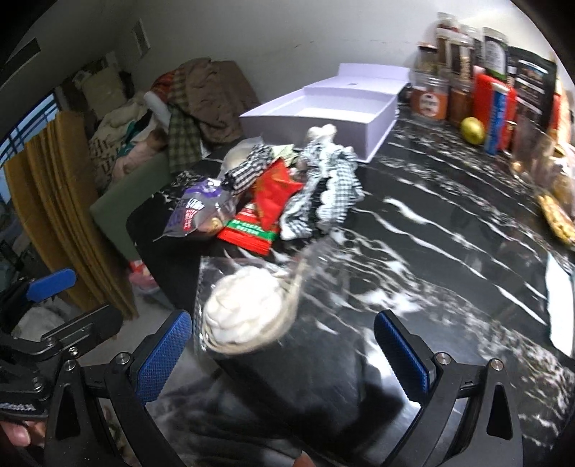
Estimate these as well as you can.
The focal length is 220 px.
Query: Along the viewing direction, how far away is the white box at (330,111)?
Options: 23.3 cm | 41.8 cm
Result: 41.8 cm
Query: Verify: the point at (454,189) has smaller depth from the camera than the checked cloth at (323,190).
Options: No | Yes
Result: No
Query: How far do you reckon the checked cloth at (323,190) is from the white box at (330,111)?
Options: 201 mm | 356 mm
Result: 356 mm
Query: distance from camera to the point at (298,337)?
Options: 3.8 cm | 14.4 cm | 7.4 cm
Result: 14.4 cm
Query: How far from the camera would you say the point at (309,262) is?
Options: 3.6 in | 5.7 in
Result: 5.7 in
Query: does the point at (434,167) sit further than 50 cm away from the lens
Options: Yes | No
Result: No
